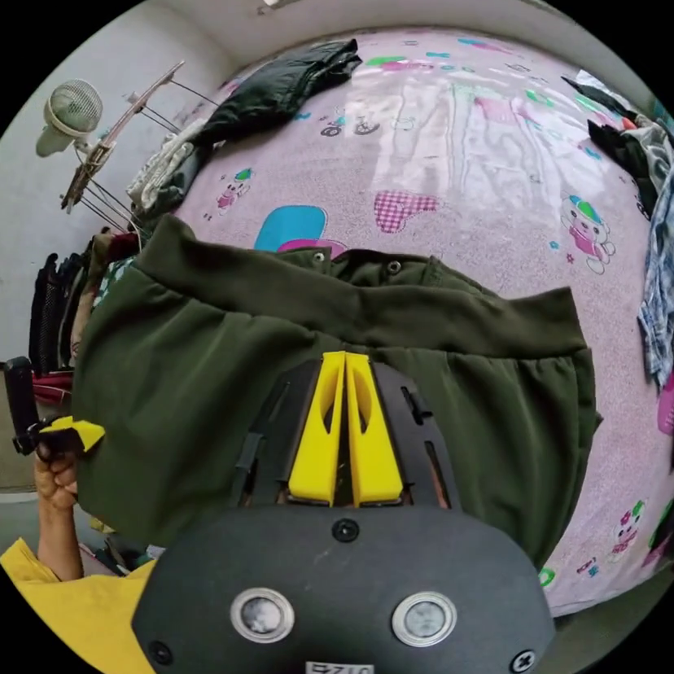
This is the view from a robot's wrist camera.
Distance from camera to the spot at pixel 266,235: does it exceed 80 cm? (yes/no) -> No
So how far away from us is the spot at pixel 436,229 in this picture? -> Roughly 27.9 cm.
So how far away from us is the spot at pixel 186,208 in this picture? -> Roughly 53.7 cm.
